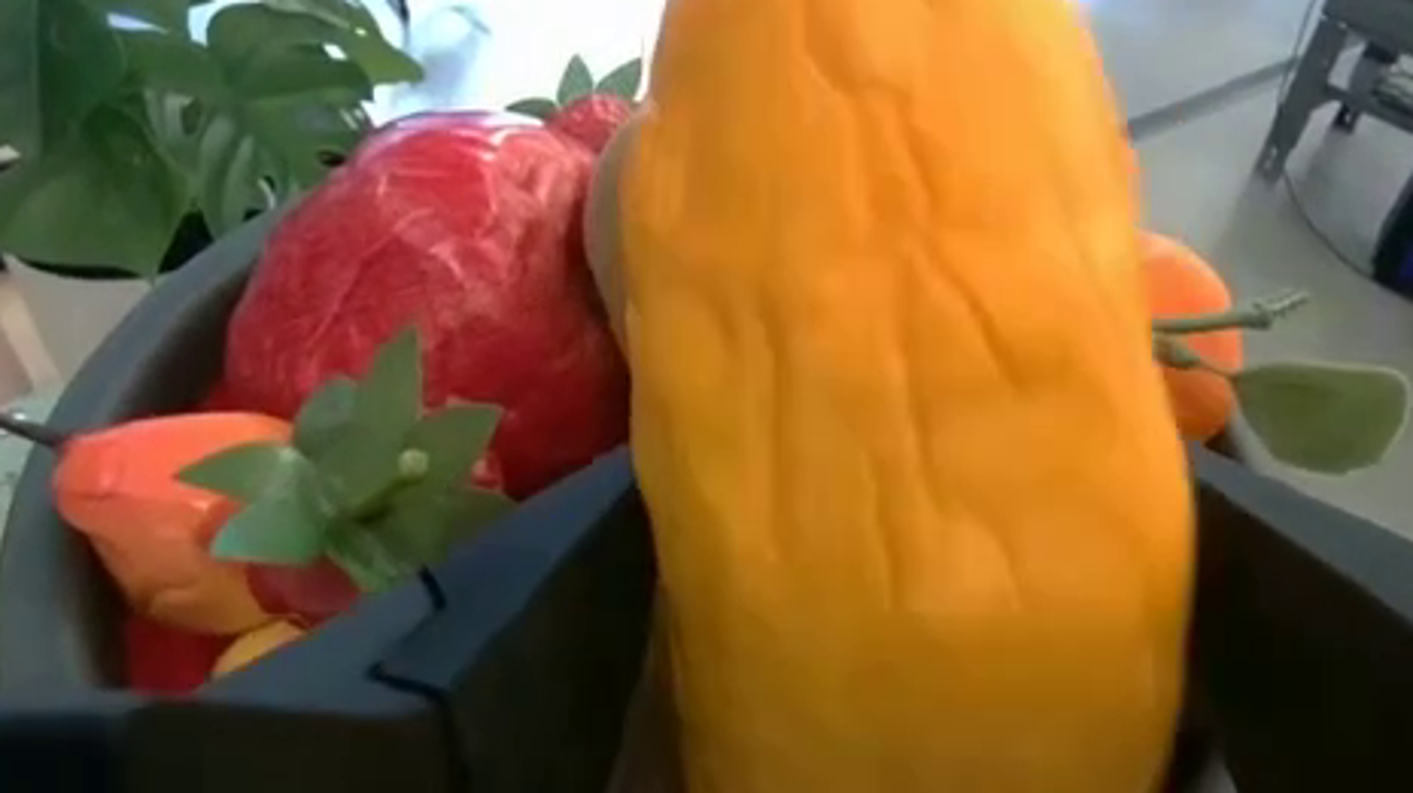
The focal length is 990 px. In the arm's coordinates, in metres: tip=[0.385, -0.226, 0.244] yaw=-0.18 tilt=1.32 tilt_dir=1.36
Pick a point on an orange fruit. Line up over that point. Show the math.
Orange fruit: pixel (897, 393)
Going straight down, the gripper lands at: (925, 494)
Offset right in the picture ≈ -0.009 m
Offset up in the picture ≈ -0.017 m (as if seen from straight overhead; perspective puts the point's pixel above the landing spot)
Picture right, in the arm's axes = (cos(yaw), sin(yaw)) = (cos(-0.18), sin(-0.18)) = (0.984, -0.179)
Picture up, in the arm's axes = (-sin(yaw), cos(yaw)) = (0.179, 0.984)
Move = offset right * picture right + offset up * picture up = -0.009 * (0.984, -0.179) + (-0.017) * (0.179, 0.984) = (-0.012, -0.015) m
Target = tip + move = (0.385, -0.226) + (-0.012, -0.015) = (0.373, -0.241) m
Length of the move = sqrt((-0.012)^2 + (-0.015)^2) = 0.019 m
Lined up already (within 0.02 m)? 0.019 < 0.02, so yes
